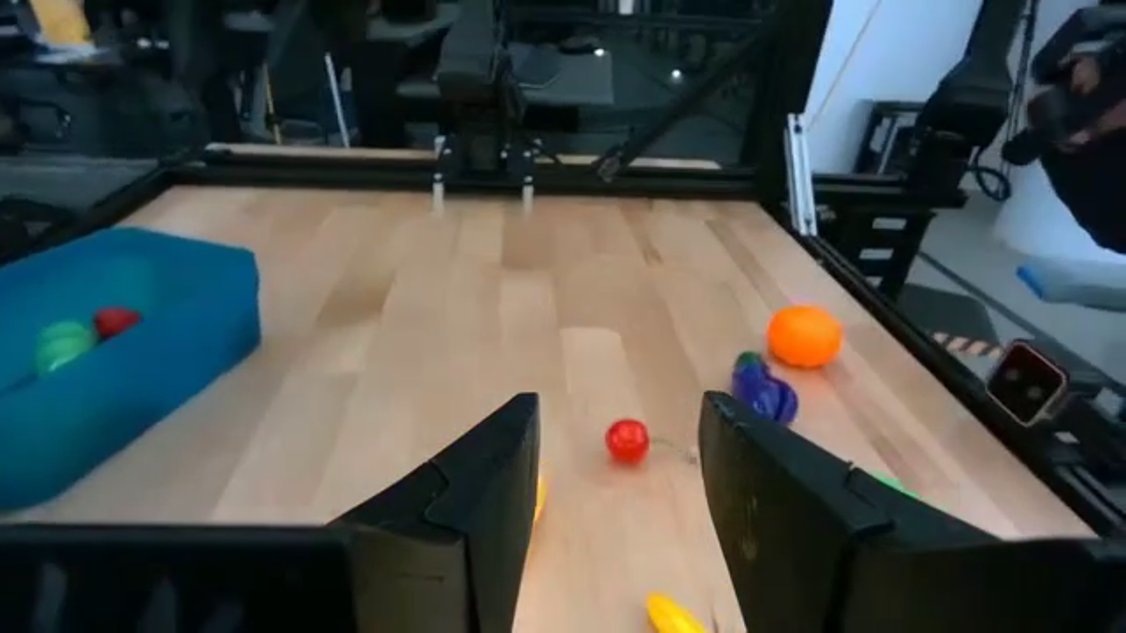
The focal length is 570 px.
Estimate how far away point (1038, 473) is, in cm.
34.5
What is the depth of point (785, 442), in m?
0.08
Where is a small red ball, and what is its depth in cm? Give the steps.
Position in the image: (627, 438)
Opposite edges: (628, 419), (628, 466)
Size in pixels = 466 - 419 = 47 px
Real size ≈ 2.6 cm
Depth = focal length × real size / size in pixels = 570 × 2.6 / 47 = 31.5 cm
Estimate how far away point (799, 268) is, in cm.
57.4
